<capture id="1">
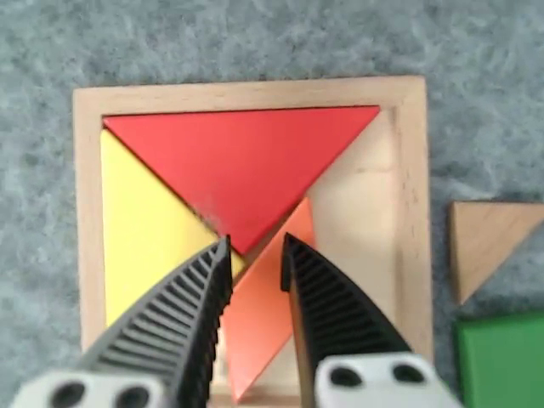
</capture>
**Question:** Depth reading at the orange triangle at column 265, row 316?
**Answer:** ~13.1 centimeters

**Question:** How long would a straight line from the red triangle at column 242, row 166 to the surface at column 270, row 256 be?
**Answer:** ~3.3 centimeters

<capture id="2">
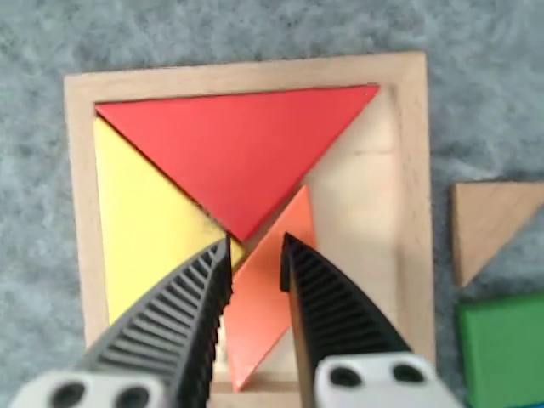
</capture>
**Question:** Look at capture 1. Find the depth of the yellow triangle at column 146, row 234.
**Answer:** ~13.4 centimeters

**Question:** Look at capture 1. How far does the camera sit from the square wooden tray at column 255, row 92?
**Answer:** ~13.5 centimeters

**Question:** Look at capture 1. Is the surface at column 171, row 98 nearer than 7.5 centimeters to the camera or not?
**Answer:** no

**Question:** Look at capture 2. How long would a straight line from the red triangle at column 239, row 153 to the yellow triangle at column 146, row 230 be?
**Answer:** ~4.2 centimeters

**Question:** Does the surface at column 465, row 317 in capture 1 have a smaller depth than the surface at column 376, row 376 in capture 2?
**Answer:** no

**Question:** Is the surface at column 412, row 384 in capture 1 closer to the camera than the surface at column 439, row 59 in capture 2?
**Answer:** yes

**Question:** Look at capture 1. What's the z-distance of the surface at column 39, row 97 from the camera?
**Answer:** ~14.6 centimeters

